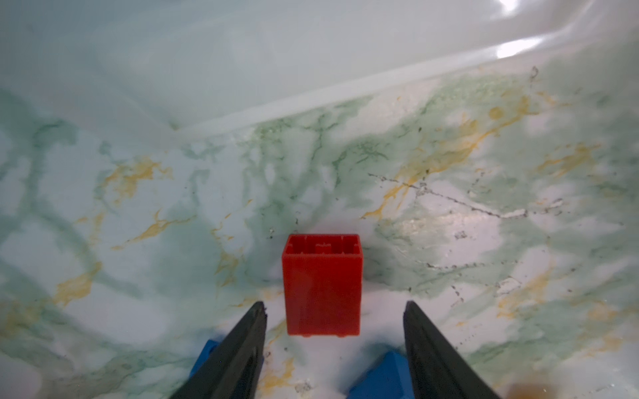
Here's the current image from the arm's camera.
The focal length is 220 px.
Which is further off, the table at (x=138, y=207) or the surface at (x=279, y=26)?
The table at (x=138, y=207) is the more distant one.
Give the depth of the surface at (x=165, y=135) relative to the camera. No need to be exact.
Looks like 9 centimeters.
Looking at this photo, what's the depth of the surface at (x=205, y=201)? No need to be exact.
Looks like 10 centimeters.
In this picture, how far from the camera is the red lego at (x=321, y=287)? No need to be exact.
The depth is 9 centimeters.
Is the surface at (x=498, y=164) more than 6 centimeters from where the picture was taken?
Yes
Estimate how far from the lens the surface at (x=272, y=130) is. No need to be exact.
That's 9 centimeters.
